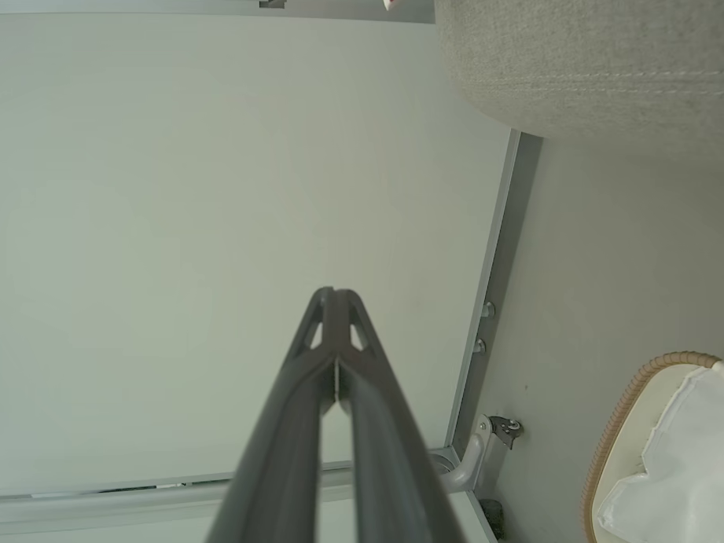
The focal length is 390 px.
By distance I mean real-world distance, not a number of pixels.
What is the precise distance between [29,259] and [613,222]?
1009 mm

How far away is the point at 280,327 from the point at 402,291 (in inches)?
10.96

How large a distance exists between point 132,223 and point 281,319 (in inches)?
13.50

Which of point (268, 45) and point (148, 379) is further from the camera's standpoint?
point (148, 379)

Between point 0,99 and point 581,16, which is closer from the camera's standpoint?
point 581,16

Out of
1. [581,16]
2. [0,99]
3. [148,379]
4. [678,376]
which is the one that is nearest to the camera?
[581,16]

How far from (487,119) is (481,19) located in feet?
1.600

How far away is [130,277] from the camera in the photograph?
709 millimetres

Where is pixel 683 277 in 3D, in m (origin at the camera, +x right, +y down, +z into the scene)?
(0.419, 0.008, 0.536)

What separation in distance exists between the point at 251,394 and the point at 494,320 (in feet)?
2.024

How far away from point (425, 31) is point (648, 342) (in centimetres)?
59.0

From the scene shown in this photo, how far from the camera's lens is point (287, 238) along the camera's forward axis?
0.751 metres

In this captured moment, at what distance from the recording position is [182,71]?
0.606 meters

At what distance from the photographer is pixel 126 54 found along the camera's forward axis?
57.7 centimetres

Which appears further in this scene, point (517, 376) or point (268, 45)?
point (517, 376)

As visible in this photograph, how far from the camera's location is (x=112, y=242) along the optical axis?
67.6cm

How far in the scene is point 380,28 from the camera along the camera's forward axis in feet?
2.136

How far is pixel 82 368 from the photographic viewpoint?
75.7cm

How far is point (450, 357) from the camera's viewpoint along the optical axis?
3.161ft

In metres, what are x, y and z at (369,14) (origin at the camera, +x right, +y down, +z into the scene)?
(0.010, -0.408, 0.640)

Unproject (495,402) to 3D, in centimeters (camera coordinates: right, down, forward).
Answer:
(32.9, 32.6, 97.4)

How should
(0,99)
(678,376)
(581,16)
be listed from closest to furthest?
(581,16)
(678,376)
(0,99)

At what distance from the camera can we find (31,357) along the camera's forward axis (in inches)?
28.43
